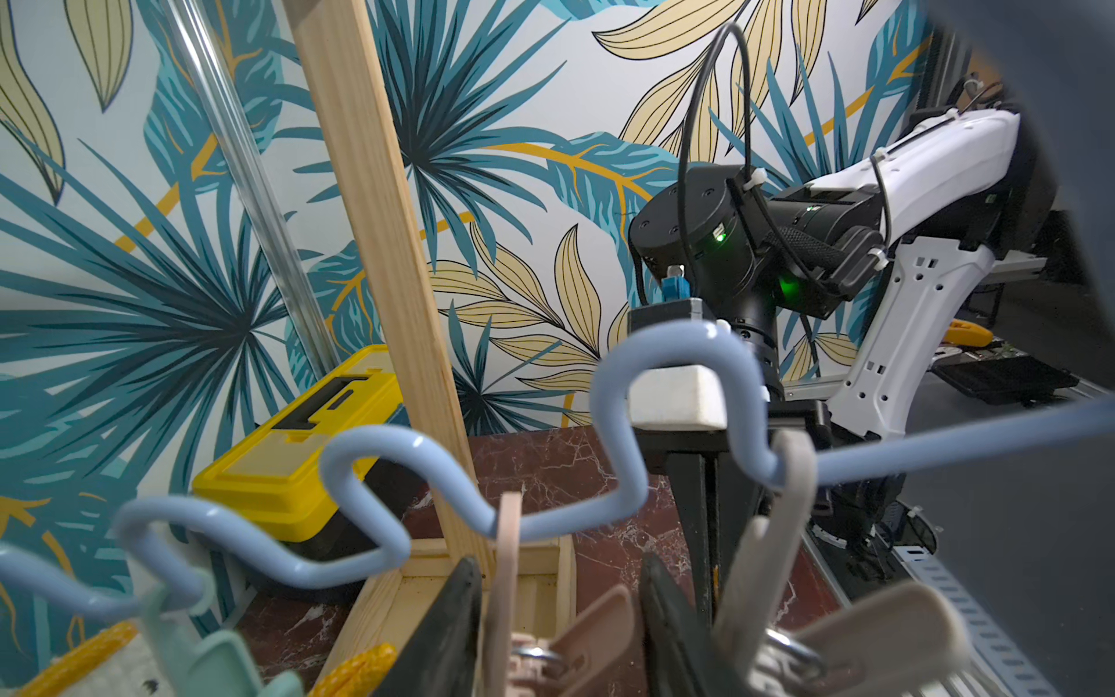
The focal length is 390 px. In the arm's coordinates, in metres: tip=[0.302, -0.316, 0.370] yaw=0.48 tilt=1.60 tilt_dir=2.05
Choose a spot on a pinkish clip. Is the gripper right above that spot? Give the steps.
Pinkish clip: pixel (593, 627)
Where the gripper would land: (557, 567)
Gap right in the image: about 0.007 m
Gap up in the image: about -0.012 m
Image right, in the arm's axes = (cos(yaw), sin(yaw)) = (cos(0.48), sin(0.48)) = (0.887, 0.462)
Image up, in the arm's axes = (-sin(yaw), cos(yaw)) = (-0.462, 0.887)
Move = gap right * image right + gap up * image up = 0.007 * (0.887, 0.462) + (-0.012) * (-0.462, 0.887) = (0.012, -0.007) m
Goal = tip + move = (0.302, -0.316) + (0.012, -0.007) = (0.314, -0.323) m
Length of the move = sqrt(0.012^2 + (-0.007)^2) = 0.014 m
Lined up (within 0.02 m)? 0.014 < 0.02, so yes
